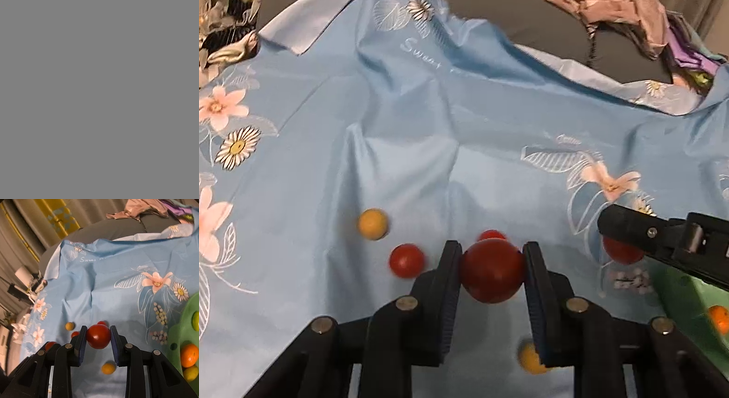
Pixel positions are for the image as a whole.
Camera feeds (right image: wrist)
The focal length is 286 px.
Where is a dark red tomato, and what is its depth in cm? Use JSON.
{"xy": [492, 270], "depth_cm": 10.7}
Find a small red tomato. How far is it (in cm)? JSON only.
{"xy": [406, 259], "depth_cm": 20.3}
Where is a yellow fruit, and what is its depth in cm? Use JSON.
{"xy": [373, 223], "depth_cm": 21.6}
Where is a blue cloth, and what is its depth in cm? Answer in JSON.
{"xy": [402, 135], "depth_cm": 29.5}
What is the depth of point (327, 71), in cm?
38.5
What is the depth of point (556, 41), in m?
0.565
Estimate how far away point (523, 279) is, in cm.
11.1
